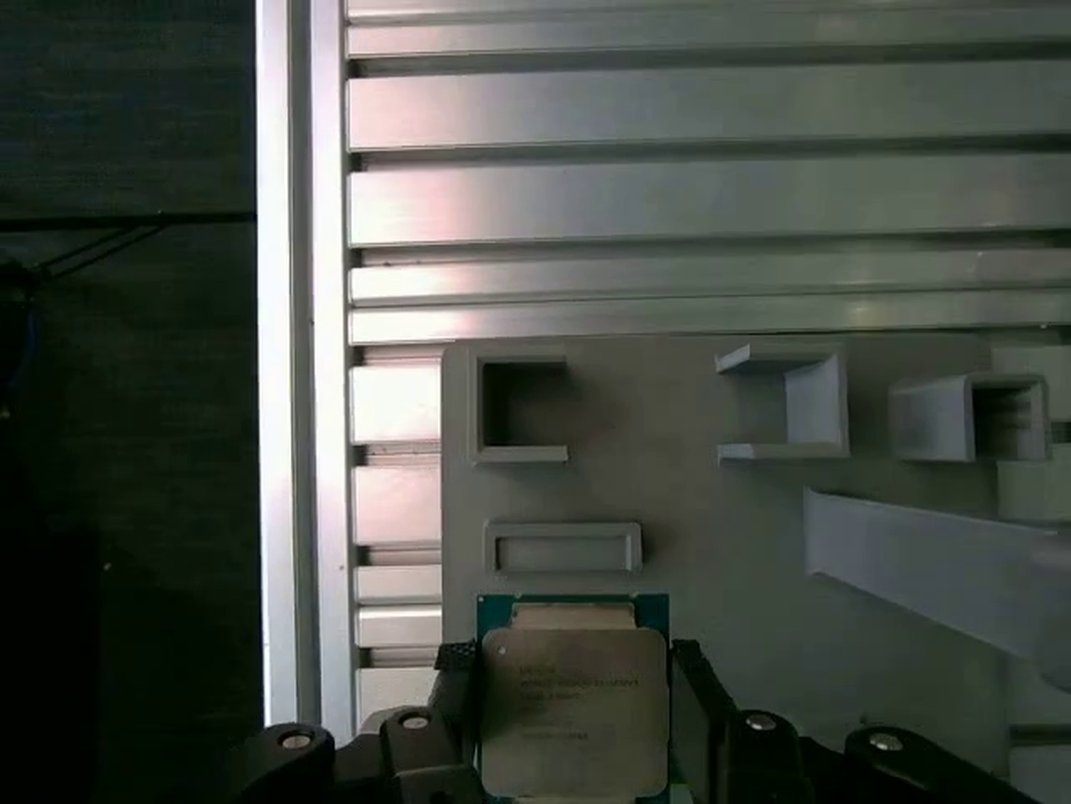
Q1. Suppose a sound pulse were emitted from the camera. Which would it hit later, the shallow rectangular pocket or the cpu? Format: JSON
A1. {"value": "the shallow rectangular pocket"}

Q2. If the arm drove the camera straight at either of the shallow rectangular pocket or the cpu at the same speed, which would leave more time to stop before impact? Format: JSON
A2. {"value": "the shallow rectangular pocket"}

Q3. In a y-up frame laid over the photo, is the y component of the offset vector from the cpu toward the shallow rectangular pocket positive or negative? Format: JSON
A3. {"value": "positive"}

